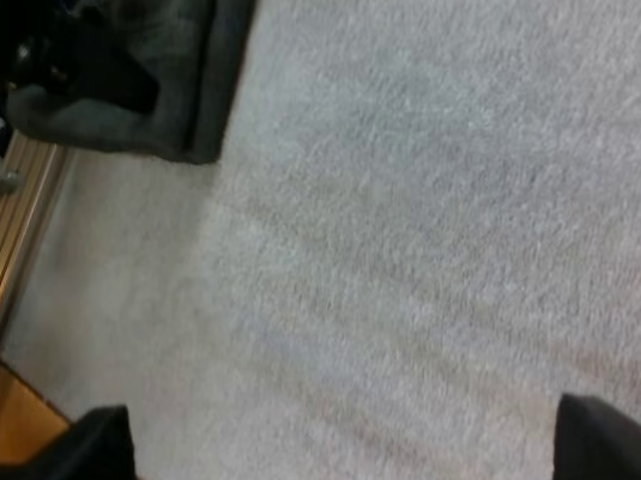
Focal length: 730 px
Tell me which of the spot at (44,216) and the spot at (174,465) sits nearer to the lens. The spot at (174,465) sits closer.
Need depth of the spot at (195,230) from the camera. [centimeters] 46.8cm.
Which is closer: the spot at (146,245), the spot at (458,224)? The spot at (458,224), by the look of it.
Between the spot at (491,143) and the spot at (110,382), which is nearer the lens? Pretty sure it's the spot at (491,143).
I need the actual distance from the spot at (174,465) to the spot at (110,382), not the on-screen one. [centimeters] Straight line: 8.7cm.
